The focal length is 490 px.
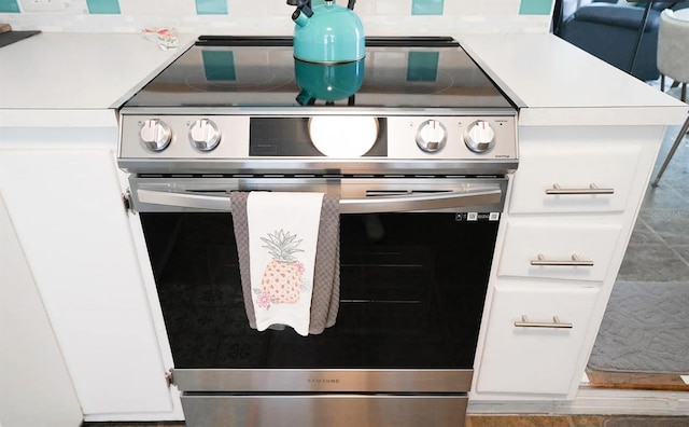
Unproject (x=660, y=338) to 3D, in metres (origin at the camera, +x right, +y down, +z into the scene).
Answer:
(1.01, 0.40, 1.56)

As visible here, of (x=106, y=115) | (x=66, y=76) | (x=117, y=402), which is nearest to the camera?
(x=106, y=115)

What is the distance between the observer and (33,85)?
98cm

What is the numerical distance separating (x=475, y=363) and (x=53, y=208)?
1.02m

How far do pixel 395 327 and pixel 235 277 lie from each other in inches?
14.5

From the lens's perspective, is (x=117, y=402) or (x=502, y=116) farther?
(x=117, y=402)

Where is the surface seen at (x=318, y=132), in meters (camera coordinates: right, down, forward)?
(-0.05, -0.14, 0.87)

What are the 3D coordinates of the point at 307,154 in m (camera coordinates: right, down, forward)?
(-0.07, -0.10, 0.87)

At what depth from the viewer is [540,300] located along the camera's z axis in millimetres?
1104

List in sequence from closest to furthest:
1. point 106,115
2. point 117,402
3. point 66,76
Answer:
point 106,115
point 66,76
point 117,402

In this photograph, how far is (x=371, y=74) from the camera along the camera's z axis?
1.08m

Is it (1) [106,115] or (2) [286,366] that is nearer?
(1) [106,115]

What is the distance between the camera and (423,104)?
0.91 metres

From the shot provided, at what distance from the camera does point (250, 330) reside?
1.09 meters

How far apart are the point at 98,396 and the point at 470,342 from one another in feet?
3.05

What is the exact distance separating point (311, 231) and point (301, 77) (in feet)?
1.23

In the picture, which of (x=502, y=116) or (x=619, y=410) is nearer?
(x=502, y=116)

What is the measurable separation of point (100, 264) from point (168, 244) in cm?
18

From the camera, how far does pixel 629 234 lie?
3.39 ft

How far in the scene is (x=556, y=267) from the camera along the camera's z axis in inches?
41.9

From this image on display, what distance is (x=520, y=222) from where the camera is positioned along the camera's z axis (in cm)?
102

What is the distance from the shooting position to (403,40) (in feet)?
4.58

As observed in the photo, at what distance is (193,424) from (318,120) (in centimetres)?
87
